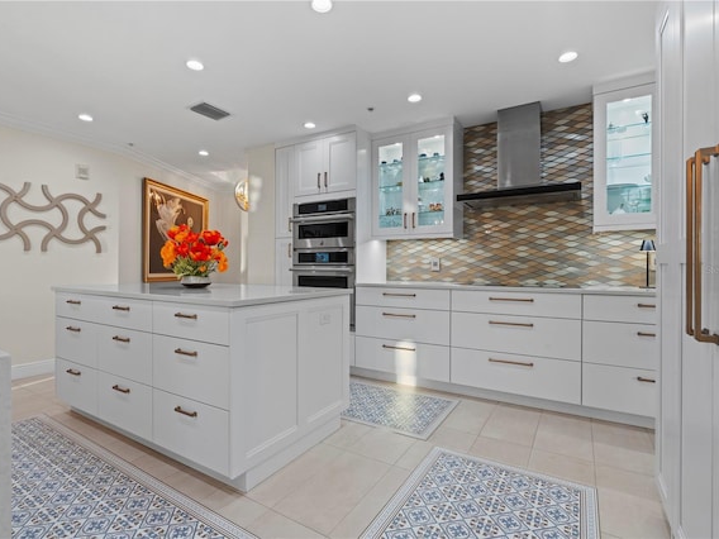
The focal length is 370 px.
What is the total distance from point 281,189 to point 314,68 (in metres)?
1.69

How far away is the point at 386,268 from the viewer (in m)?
4.06

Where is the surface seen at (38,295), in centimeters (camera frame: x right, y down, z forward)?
(-317, 26, 350)

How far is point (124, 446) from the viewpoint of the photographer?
82.9 inches

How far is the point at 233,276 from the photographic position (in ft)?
21.4

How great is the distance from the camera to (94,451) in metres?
2.03

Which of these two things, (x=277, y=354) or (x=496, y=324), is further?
(x=496, y=324)

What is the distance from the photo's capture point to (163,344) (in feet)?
6.00

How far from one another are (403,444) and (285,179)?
2.97 metres

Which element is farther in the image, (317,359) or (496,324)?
(496,324)

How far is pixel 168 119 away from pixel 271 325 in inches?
107

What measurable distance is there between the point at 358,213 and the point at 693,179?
275 cm

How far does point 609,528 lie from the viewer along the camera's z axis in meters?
1.53

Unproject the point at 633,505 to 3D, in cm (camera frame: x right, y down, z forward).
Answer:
(121, 105, 168)

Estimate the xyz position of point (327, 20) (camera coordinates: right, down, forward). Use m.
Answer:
(-0.18, -1.40, 2.06)

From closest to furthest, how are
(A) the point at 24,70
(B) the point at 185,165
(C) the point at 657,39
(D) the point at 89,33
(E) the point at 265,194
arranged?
(C) the point at 657,39 < (D) the point at 89,33 < (A) the point at 24,70 < (E) the point at 265,194 < (B) the point at 185,165

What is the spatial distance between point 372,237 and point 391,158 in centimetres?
82

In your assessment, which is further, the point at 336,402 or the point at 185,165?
the point at 185,165

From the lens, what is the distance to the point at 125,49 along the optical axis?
2285 mm

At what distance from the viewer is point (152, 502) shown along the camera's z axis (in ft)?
5.26

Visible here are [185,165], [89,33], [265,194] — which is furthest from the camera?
[185,165]

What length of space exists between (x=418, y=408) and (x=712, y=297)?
208cm

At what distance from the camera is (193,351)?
67.0 inches
